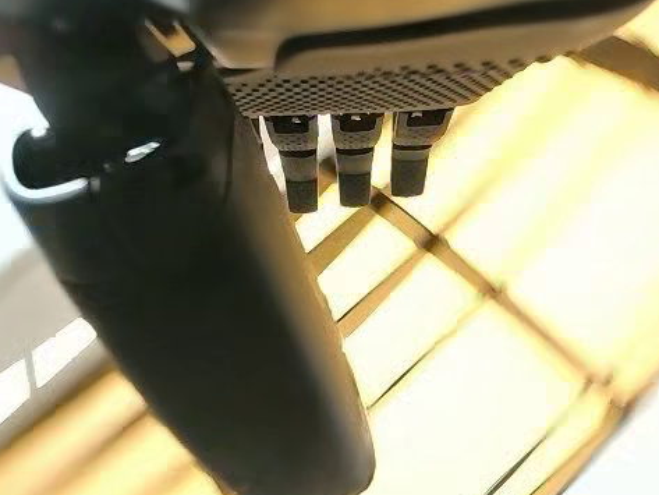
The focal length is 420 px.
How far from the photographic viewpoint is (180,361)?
0.06 metres

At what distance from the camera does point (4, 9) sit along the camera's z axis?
0.145 feet

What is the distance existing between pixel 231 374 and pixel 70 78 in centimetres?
4.6

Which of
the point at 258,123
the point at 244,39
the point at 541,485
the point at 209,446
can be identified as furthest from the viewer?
the point at 541,485

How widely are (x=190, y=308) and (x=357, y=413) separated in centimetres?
5.6

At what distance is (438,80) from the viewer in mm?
74

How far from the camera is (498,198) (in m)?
0.96

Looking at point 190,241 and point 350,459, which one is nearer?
point 190,241

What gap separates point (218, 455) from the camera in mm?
78

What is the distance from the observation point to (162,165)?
5.0cm

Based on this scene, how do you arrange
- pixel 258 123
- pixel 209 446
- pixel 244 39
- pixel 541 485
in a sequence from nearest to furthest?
pixel 244 39, pixel 209 446, pixel 258 123, pixel 541 485

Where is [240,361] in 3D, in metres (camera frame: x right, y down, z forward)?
(-0.014, 0.018, 0.066)

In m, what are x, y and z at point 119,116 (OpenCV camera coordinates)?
(-0.024, -0.015, 0.050)

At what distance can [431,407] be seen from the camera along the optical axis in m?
0.79

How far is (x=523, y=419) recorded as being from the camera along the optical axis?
0.75 metres

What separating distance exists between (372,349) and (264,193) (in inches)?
33.21

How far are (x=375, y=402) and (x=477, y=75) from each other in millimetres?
824

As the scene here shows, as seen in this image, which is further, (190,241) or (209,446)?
(209,446)

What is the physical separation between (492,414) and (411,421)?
0.486ft

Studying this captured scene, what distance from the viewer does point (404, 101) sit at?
0.09 metres

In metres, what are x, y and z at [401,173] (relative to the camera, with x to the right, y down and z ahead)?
(0.030, -0.030, 0.178)

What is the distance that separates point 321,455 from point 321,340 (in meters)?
0.03

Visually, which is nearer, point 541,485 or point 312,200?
point 312,200
